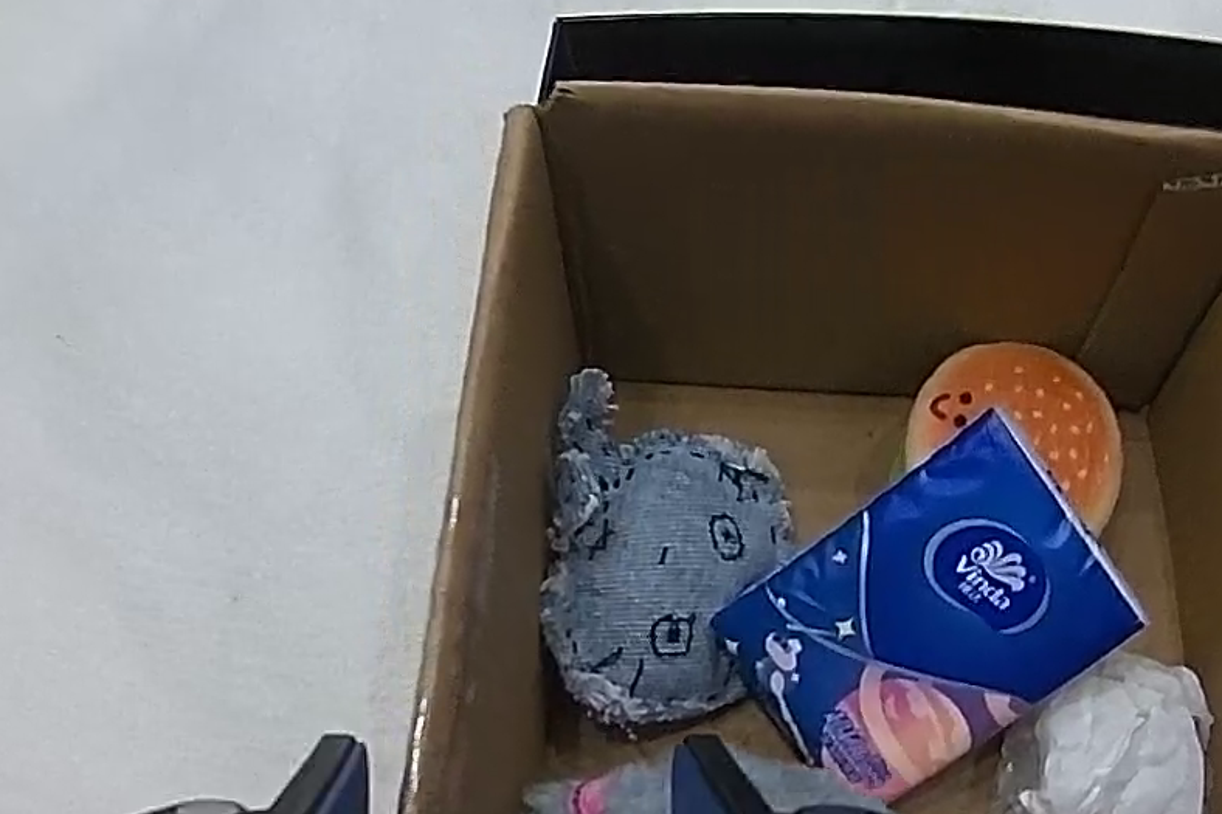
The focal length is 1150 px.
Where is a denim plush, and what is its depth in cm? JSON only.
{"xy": [656, 579], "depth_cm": 22.4}
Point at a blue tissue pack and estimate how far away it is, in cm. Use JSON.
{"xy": [928, 602], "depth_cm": 20.2}
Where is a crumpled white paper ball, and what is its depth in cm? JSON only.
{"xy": [1114, 749], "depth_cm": 19.6}
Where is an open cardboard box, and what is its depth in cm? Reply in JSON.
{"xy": [478, 447], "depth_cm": 17.5}
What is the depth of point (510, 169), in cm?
19.4
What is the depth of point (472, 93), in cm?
35.4
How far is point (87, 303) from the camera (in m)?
0.34
